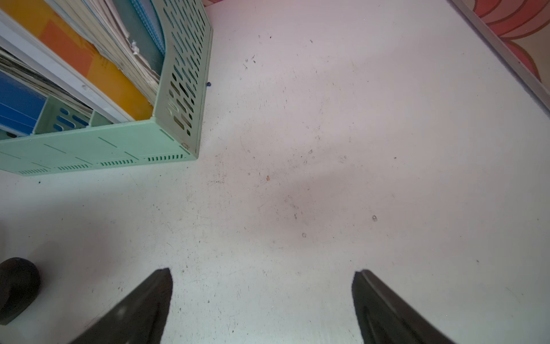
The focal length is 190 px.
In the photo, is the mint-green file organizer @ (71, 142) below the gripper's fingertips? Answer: No.
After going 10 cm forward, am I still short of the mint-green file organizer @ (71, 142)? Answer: yes
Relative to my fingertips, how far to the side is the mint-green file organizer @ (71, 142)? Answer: From here, 23.8 cm to the left.
